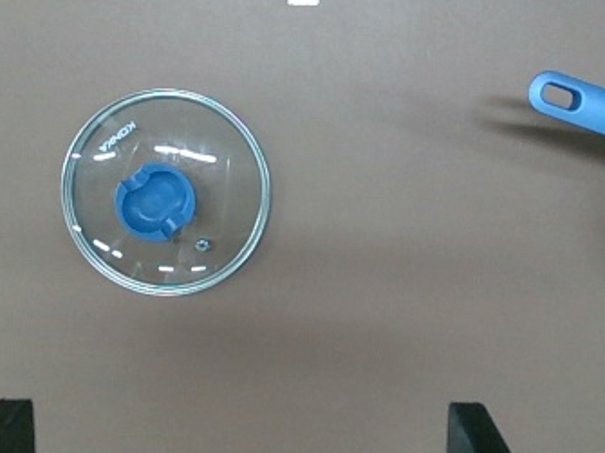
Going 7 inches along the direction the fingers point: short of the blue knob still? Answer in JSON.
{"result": true}

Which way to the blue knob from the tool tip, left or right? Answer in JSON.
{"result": "left"}

